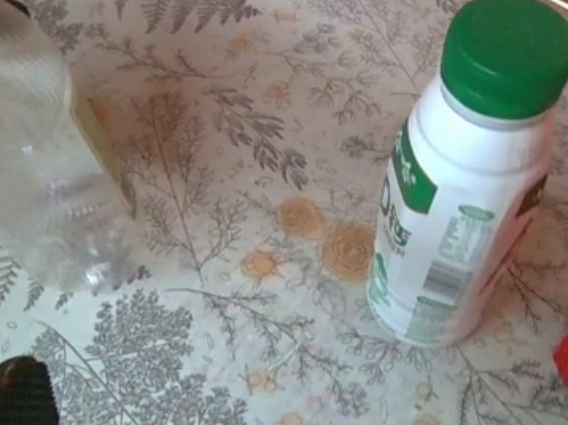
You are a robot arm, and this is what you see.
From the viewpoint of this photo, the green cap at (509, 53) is 17.8 centimeters away.
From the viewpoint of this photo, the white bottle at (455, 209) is 22.2 centimeters away.
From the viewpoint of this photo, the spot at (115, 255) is 35.1 centimeters away.
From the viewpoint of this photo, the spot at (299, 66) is 45.1 centimeters away.
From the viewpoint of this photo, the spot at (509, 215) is 22.3 centimeters away.
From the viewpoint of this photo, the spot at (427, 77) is 44.0 centimeters away.
